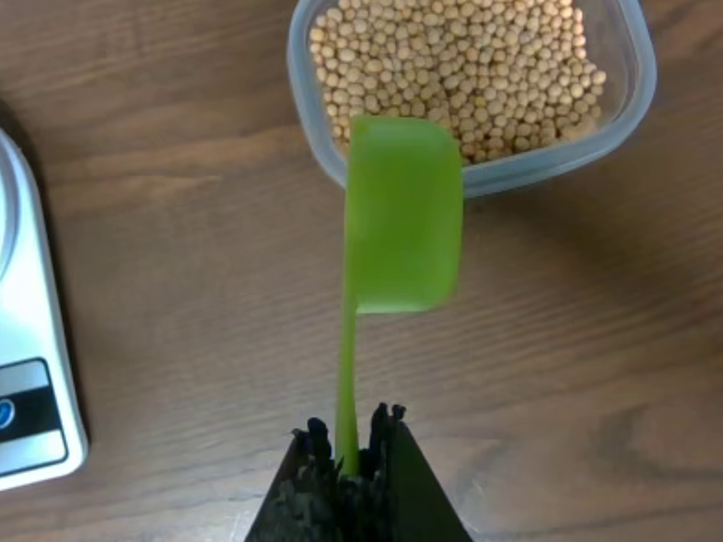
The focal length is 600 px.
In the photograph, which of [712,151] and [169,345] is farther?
[712,151]

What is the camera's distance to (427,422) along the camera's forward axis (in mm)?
319

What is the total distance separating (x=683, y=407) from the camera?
1.059ft

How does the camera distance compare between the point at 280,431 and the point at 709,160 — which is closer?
the point at 280,431

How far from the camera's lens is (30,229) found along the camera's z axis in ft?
1.00

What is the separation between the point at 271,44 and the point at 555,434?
269 mm

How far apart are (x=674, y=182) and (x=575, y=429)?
0.486ft

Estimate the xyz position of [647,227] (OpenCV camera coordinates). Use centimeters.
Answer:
(15.8, -2.4, 33.5)

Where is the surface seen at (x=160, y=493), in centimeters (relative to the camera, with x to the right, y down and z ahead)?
(-10.7, 11.8, 31.1)

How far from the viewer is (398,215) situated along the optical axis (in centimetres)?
11.2

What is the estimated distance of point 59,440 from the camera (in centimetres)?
29.6

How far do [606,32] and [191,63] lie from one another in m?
0.22

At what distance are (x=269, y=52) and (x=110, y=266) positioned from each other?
15.3 cm

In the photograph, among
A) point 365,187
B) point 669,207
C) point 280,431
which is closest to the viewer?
point 365,187

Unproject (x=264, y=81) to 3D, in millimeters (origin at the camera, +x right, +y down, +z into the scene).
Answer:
(-56, -110, 341)

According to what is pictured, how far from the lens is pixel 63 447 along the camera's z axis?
0.30m

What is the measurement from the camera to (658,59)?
34.7cm

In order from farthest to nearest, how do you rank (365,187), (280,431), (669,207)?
(669,207), (280,431), (365,187)

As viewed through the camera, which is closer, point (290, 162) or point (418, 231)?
point (418, 231)

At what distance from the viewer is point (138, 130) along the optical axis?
0.34 metres

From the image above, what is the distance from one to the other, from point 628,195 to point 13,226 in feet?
1.09

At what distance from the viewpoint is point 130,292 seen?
1.061 ft

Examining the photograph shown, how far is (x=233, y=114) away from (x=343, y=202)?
3.22 inches
